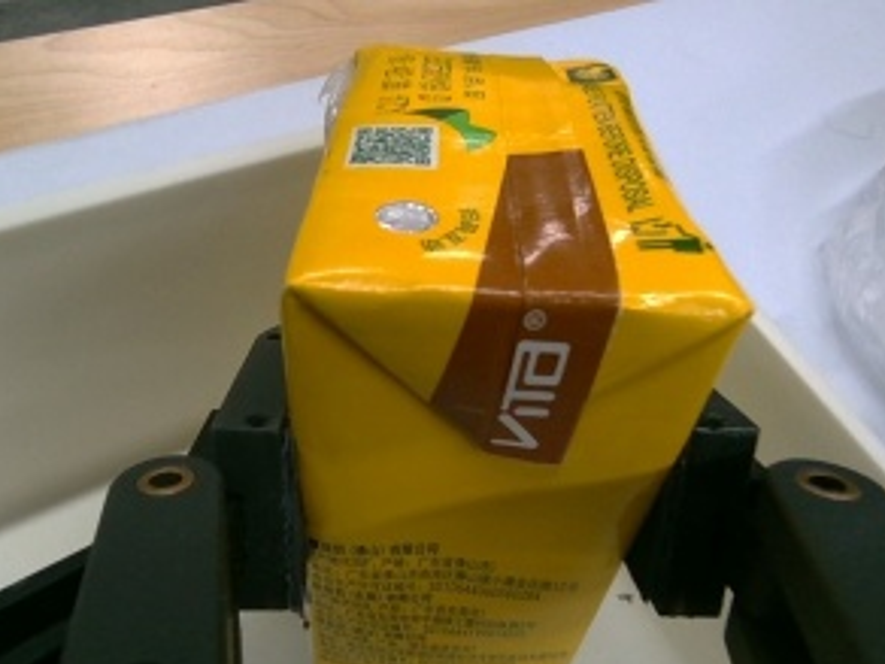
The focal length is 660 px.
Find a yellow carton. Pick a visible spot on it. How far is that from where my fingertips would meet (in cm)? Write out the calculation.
Where the fingertips would meet: pixel (443, 375), depth ≈ 11.2 cm
Yellow carton: pixel (516, 310), depth ≈ 6.0 cm
Forward = object depth - fingertip depth = 6.0 - 11.2 = -5.2 cm
Right of the fingertips ≈ 0.2 cm
Down from the fingertips ≈ -0.7 cm
Distance = √(forward² + right² + down²) = √((-5.2)² + 0.2² + (-0.7)²) = 5.3 cm
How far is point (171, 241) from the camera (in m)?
0.11
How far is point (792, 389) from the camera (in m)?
0.11
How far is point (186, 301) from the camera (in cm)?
12.8
